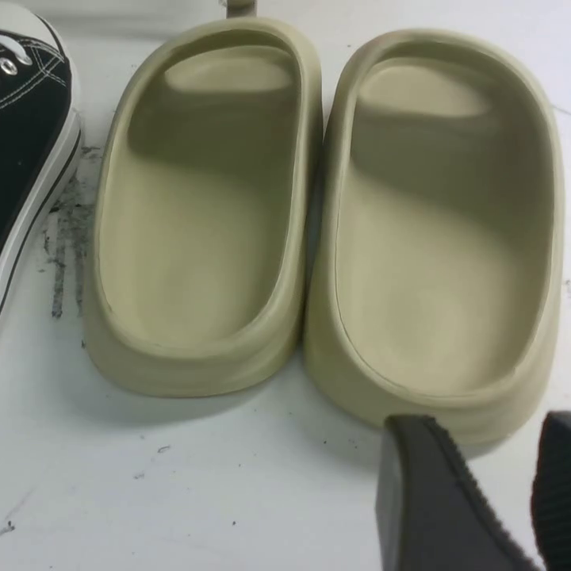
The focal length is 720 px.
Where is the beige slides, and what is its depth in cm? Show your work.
Pixel: (331, 216)
Opposite edges: (322, 226), (561, 256)
Apparent span = sqrt((561 - 322)^2 + (256 - 226)^2) = 241 px
Real span ≈ 9.9 cm
Distance = focal length * real span / apparent span = 720 * 9.9 / 241 = 29.6 cm
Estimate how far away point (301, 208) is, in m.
0.32
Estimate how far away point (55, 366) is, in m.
0.34
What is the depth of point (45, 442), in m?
0.32
